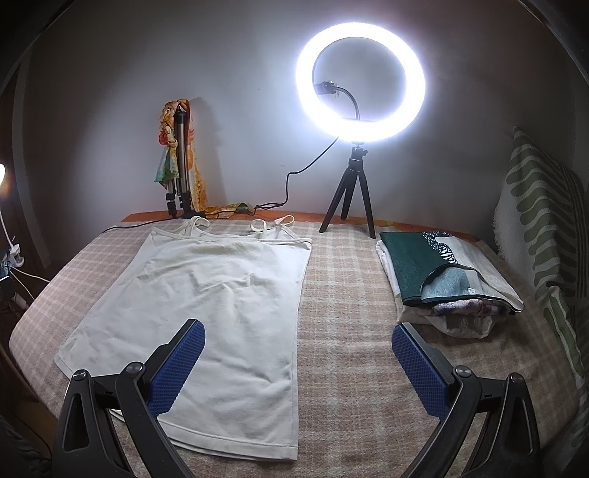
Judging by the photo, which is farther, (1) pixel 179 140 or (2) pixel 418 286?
(1) pixel 179 140

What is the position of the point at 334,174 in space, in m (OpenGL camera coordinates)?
(0.093, 0.194, -0.546)

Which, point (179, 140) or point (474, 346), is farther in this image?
point (179, 140)

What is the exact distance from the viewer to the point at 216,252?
0.43 m

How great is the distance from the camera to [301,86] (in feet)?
1.21

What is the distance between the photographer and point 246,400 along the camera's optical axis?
0.20 meters

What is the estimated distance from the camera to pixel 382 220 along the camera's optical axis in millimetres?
606

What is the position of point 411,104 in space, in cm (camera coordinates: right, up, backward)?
(20.0, 25.5, -29.4)

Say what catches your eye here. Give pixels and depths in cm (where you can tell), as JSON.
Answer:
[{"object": "scarf", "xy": [167, 167], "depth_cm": 50.5}, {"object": "tripod", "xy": [356, 164], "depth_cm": 44.1}, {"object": "blanket", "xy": [350, 313], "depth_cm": 31.3}, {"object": "striped cushion", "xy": [545, 221]}]

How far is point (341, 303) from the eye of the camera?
1.083 ft

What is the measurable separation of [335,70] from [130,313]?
61.3cm

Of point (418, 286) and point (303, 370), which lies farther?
point (418, 286)

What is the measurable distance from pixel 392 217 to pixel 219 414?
2.013 ft

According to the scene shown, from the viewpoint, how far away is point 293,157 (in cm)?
53.3

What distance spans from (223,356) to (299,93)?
484 mm

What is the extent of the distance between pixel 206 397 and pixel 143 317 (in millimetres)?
167

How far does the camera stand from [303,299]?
1.101 ft

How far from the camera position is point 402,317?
0.28 meters
